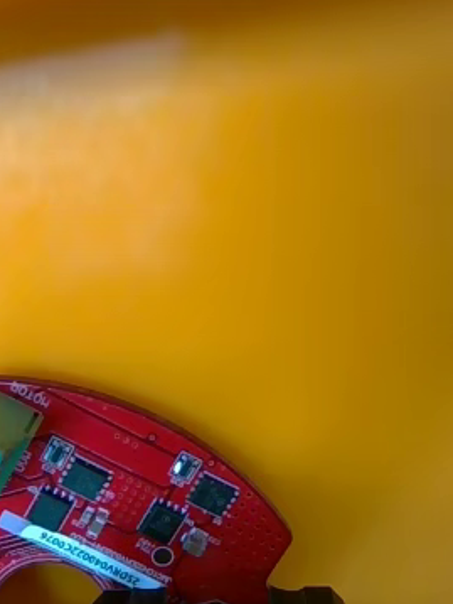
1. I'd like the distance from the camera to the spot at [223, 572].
10.6 cm.
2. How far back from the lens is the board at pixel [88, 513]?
10.1 cm.
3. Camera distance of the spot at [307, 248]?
9.2 cm.
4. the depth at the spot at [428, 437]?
10.3 cm.
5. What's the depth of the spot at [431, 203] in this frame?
8.9 cm.
